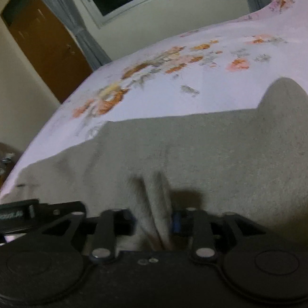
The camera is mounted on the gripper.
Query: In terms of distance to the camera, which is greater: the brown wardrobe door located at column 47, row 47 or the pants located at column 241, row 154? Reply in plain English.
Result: Seen from the camera, of the brown wardrobe door located at column 47, row 47 and the pants located at column 241, row 154 the further one is the brown wardrobe door.
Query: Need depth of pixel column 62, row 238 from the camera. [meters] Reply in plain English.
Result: From where the picture was taken, pixel column 62, row 238 is about 0.061 m away.
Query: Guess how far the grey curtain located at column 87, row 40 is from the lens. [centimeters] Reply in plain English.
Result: The grey curtain located at column 87, row 40 sits 153.5 cm from the camera.
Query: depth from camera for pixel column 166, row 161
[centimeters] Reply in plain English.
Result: From the viewpoint of this photo, pixel column 166, row 161 is 20.6 cm away.
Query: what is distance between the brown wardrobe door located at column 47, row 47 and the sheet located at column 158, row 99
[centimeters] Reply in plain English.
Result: The vector from the brown wardrobe door located at column 47, row 47 to the sheet located at column 158, row 99 has a length of 234.5 cm.
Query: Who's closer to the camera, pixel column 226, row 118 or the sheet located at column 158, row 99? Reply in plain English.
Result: Of pixel column 226, row 118 and the sheet located at column 158, row 99, the one in front from the camera's view is pixel column 226, row 118.
